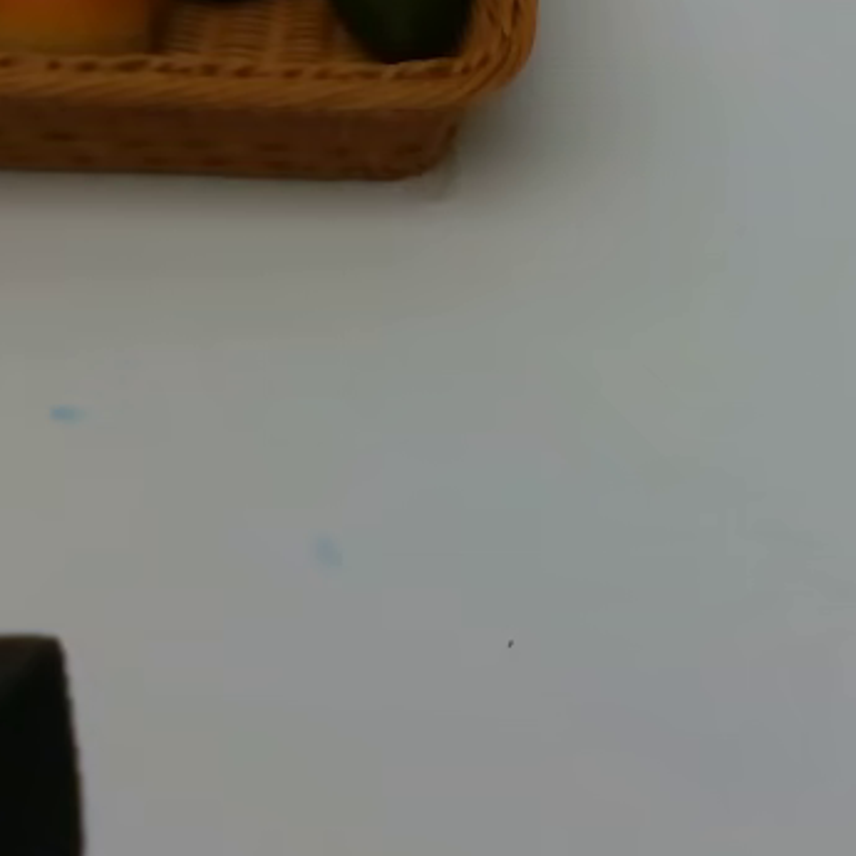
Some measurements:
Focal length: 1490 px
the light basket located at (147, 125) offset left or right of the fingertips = Left 13.8 centimetres.
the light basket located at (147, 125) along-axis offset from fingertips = 40.6 centimetres.
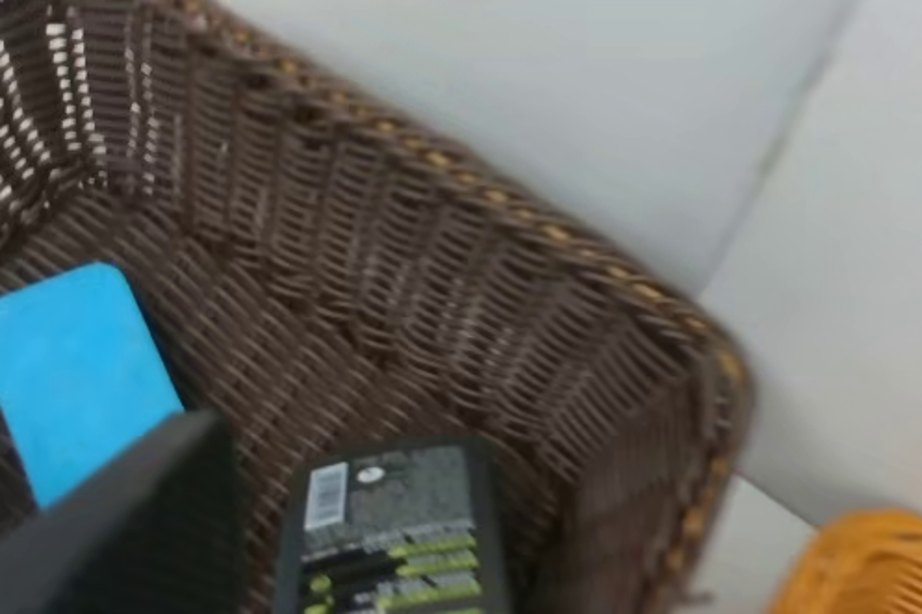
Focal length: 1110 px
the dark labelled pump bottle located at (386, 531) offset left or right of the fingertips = Left 6.3 centimetres.
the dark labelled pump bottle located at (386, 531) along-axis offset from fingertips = 17.5 centimetres.
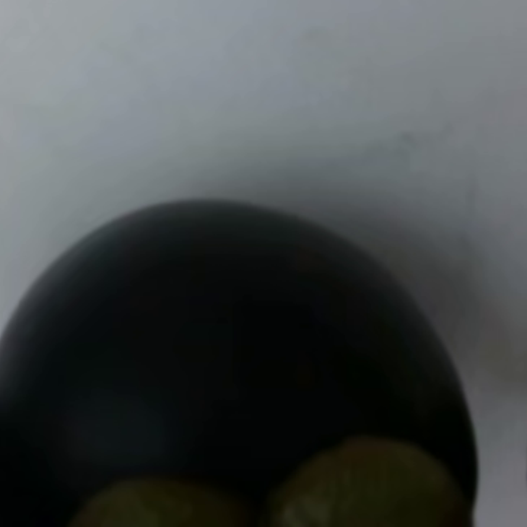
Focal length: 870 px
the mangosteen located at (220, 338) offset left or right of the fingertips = Left 0.3 centimetres.
